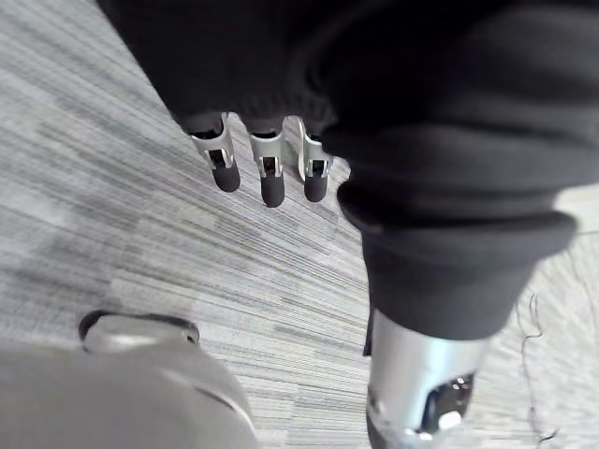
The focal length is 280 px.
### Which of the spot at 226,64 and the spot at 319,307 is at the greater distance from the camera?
the spot at 319,307

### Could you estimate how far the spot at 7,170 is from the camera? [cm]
approximately 43.3 cm

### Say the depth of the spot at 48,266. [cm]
approximately 45.5 cm

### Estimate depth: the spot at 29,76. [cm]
approximately 45.1 cm

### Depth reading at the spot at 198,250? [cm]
approximately 58.5 cm

